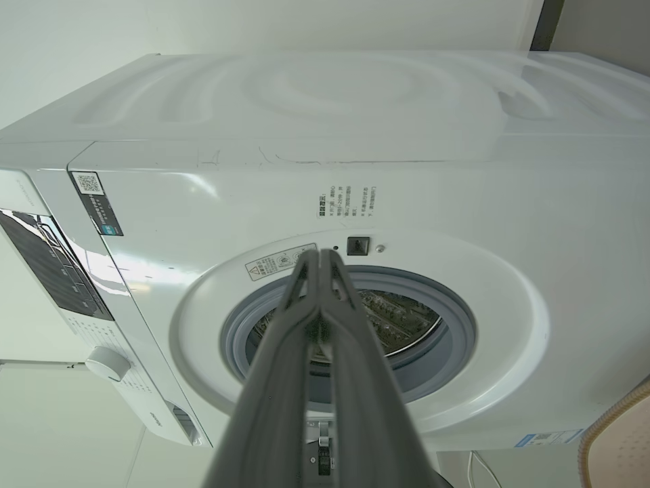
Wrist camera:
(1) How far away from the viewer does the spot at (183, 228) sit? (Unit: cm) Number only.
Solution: 29.7
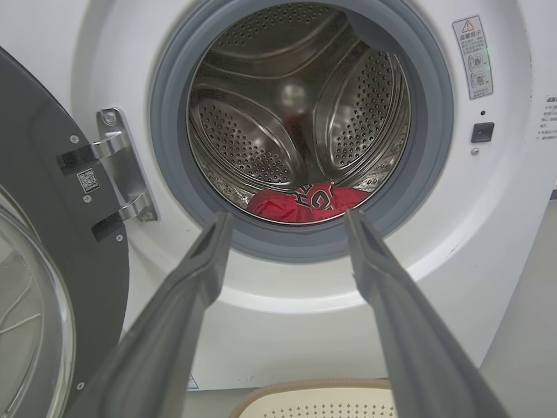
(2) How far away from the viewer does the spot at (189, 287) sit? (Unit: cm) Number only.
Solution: 7.9
